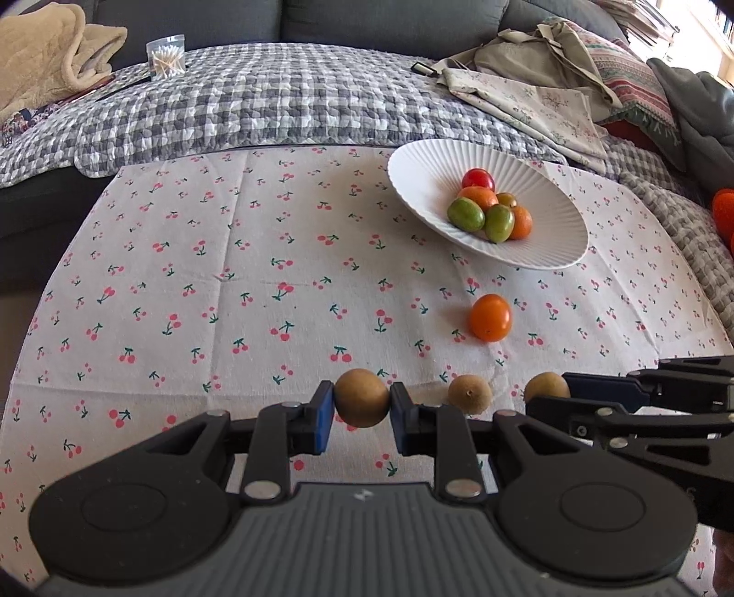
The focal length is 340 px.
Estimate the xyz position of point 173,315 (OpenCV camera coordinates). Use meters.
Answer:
(-0.139, 0.005, 0.225)

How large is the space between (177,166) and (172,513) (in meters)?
0.411

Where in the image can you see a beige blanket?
(50,55)

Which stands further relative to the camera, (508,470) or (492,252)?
(492,252)

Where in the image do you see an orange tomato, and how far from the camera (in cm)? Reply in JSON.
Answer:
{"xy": [491, 317], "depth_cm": 23.1}

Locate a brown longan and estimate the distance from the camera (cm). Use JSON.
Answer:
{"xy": [361, 397], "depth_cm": 13.7}

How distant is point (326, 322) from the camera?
240 mm

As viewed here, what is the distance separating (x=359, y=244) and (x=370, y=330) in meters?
0.087

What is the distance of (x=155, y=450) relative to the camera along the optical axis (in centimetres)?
6.9

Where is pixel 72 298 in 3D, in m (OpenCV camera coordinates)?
(-0.252, -0.009, 0.217)

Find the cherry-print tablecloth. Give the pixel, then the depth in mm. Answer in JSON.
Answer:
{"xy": [230, 297], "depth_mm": 242}

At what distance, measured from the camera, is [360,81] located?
41.2 cm

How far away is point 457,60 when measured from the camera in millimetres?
661

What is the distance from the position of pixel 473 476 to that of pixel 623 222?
1.677ft

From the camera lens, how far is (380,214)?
1.039 ft

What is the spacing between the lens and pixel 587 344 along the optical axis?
24.8cm

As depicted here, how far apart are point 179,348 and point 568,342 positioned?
0.300 meters

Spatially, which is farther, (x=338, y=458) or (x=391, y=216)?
(x=391, y=216)

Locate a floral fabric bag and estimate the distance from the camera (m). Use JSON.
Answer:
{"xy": [527, 92], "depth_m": 0.519}

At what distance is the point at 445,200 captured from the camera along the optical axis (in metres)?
0.329

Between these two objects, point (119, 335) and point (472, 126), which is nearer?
point (119, 335)

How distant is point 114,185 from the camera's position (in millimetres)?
318

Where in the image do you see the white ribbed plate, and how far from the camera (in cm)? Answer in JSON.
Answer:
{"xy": [545, 239], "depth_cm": 29.7}
